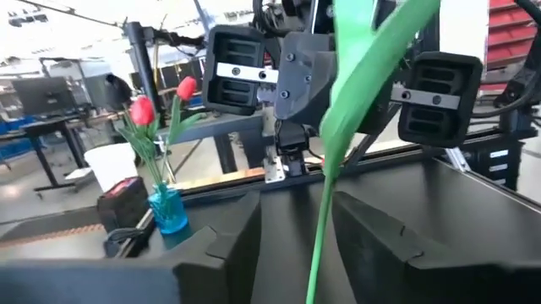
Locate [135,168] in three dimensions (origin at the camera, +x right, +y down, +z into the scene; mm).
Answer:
(-1463, 149, 2905)

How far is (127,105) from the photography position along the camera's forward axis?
1.382 ft

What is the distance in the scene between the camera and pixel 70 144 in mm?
3827

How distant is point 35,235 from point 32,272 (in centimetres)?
342.3

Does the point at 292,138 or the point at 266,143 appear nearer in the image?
the point at 292,138

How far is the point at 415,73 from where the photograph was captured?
0.188m

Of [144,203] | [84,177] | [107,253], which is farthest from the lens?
[84,177]

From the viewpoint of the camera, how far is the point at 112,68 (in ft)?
14.691

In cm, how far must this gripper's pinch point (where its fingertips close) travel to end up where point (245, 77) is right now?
11.9

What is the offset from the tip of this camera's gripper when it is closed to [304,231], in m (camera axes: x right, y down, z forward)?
(0.049, 0.125, 0.400)

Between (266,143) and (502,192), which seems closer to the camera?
(502,192)

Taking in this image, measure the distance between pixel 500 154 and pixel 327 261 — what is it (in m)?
0.602

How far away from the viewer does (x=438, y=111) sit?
0.623 feet

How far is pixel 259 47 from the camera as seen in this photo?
0.201 m

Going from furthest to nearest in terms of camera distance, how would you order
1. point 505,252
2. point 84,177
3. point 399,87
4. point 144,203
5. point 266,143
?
point 84,177 > point 144,203 > point 266,143 > point 505,252 > point 399,87

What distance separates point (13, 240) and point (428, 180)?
3459mm

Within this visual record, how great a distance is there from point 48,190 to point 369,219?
472.5cm

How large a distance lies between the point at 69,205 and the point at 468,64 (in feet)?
12.497

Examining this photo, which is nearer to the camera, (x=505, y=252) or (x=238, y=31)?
(x=238, y=31)

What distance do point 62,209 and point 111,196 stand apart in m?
1.368

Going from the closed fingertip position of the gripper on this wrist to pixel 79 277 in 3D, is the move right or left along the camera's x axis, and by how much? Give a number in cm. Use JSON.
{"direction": "left", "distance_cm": 3.5}

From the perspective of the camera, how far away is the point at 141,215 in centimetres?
241.3

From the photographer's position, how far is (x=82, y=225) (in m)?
2.555

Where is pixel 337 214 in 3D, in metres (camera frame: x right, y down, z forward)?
(0.023, 0.022, 0.099)

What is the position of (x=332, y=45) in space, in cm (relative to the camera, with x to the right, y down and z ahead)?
(3.8, -6.9, 17.2)

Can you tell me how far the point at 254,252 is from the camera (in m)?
0.088

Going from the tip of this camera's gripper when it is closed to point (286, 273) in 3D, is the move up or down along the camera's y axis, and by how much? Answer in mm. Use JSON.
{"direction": "down", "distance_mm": 163}
